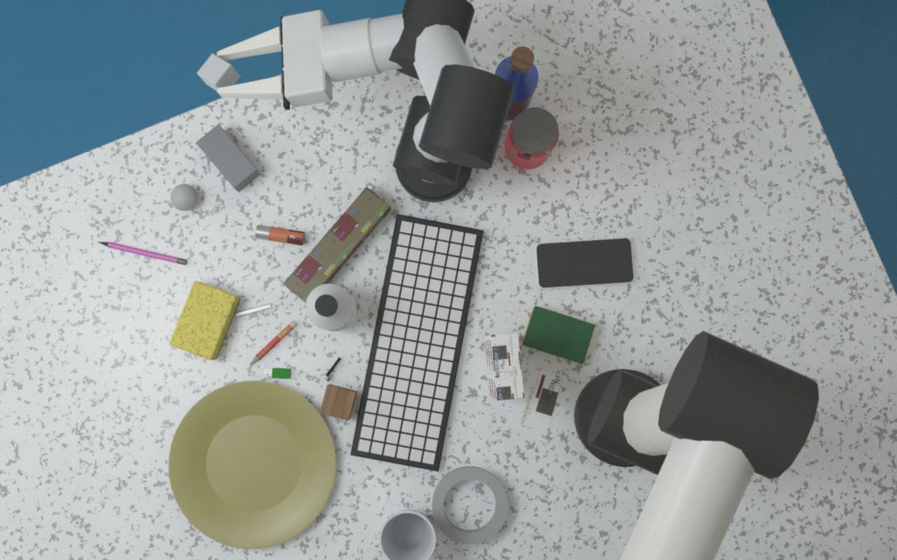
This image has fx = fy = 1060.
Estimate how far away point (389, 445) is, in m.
1.532
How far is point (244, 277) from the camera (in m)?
1.562
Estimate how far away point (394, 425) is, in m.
1.534
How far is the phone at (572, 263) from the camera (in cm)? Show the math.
Real size ≈ 14.4 cm
Edge pixels: (535, 266), (632, 260)
Apparent size = sqrt((632 - 535)^2 + (266 - 260)^2) = 97 px
Distance from the camera = focal length * real size / apparent size = 1060 * 14.4 / 97 = 157.4 cm
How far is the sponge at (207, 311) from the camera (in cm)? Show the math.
Real size ≈ 9.9 cm
Edge pixels: (192, 353), (217, 288)
Apparent size = sqrt((217 - 192)^2 + (353 - 288)^2) = 70 px
Distance from the camera = focal length * real size / apparent size = 1060 * 9.9 / 70 = 149.9 cm
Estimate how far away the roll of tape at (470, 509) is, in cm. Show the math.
Real size ≈ 11.0 cm
Edge pixels: (470, 466), (470, 544)
Apparent size = 544 - 466 = 78 px
Distance from the camera = focal length * real size / apparent size = 1060 * 11.0 / 78 = 149.5 cm
